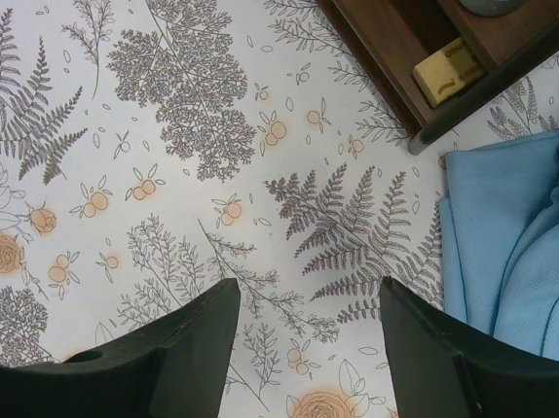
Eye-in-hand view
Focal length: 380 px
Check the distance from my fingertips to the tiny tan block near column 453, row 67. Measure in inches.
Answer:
Estimated at 4.9 in.
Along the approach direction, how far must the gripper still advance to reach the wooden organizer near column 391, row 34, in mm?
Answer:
The wooden organizer near column 391, row 34: 124 mm.
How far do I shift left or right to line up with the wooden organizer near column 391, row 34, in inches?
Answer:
My estimate is 1.6 in right.
